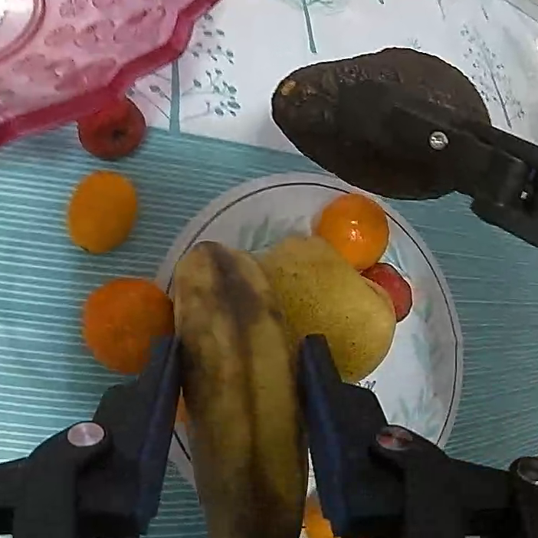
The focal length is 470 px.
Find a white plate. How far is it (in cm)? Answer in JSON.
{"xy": [437, 362], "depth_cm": 27.1}
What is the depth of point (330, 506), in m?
0.073
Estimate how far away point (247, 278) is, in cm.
12.9
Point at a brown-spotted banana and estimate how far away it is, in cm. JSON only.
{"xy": [246, 423], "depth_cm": 10.3}
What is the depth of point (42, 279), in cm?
20.3
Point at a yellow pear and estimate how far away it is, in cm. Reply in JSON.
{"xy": [330, 304], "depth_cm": 18.1}
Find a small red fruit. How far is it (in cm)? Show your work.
Location: (112, 132)
Edges: (84, 148), (143, 115)
Apparent size = √((143 − 84)² + (148 − 115)²) = 68 px
True size ≈ 3.3 cm
Distance from the camera = focal length × true size / apparent size = 470 × 3.3 / 68 = 22.8 cm
